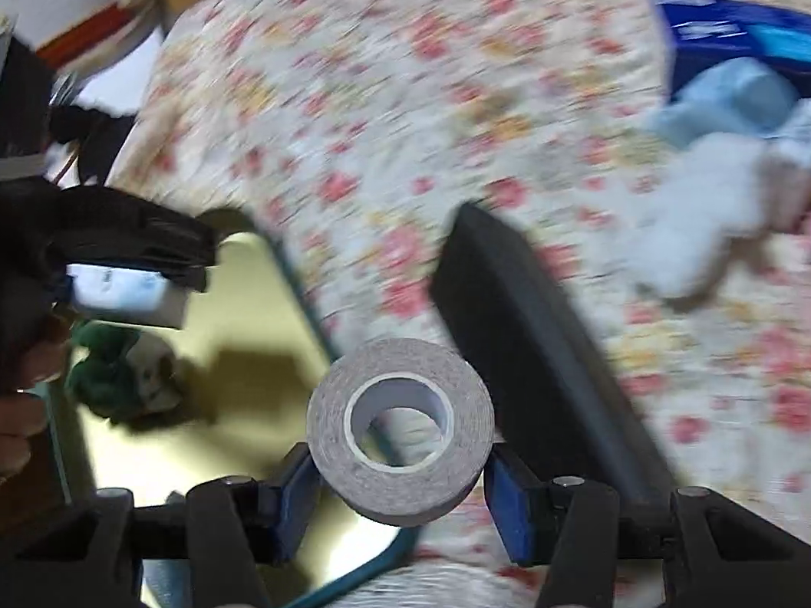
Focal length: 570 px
**Question:** Starting from the centre of the picture, which direction leads toward the green toy, left or right?
**Answer:** Left

**Question:** With only the camera's flash as light, would the grey tape roll receive less flash light than the white plush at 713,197?
**Answer:** No

**Question:** If sunlight bounced off a mirror at the green toy and landed on the white plush, which way in the frame would the reflected light travel, right or left?
**Answer:** Right

**Question:** Sweeping the gripper from the image's right edge toward its left edge, which object does it meet first, the grey tape roll or the white plush?
**Answer:** The white plush

**Question:** In an unaltered print of this photo, which half, right or left, should you tell a friend to check for the blue tissue box at 704,31?
**Answer:** Right

**Question:** If the grey tape roll were put where the white plush is and the white plush where the grey tape roll is, would the white plush be moving away from the camera?
**Answer:** No

